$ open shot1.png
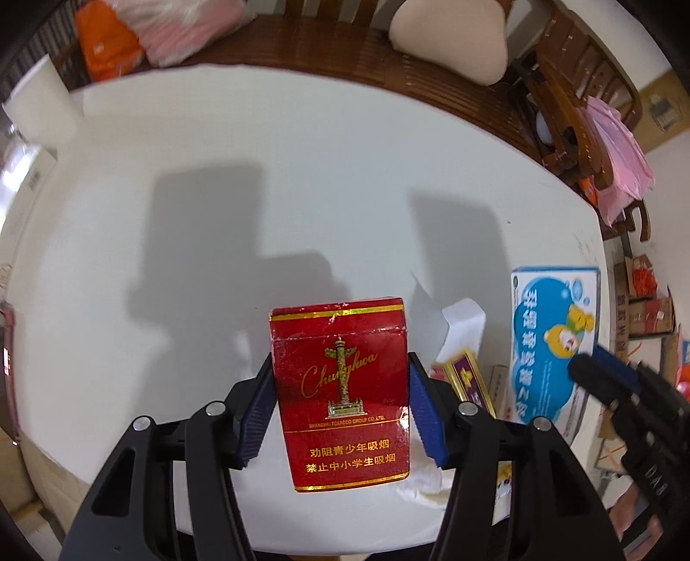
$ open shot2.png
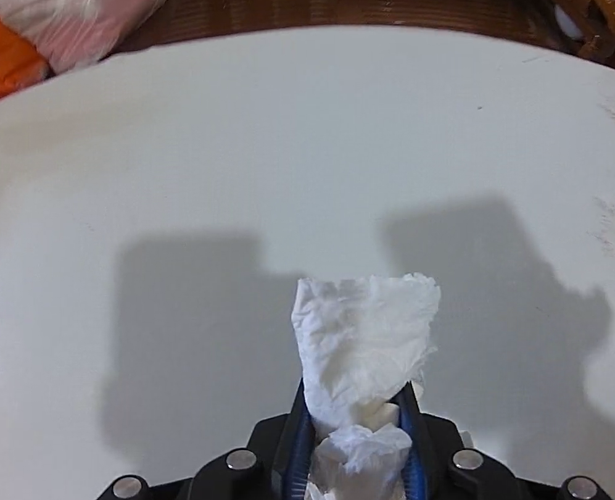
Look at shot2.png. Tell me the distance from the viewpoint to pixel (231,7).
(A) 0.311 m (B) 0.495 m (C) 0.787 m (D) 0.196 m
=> C
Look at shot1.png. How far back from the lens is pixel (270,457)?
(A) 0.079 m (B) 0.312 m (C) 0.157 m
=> C
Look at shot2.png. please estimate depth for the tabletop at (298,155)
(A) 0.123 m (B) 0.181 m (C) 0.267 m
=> C
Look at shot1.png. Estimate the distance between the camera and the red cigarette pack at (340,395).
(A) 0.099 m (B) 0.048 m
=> A
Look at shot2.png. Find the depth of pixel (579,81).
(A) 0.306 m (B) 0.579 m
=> A
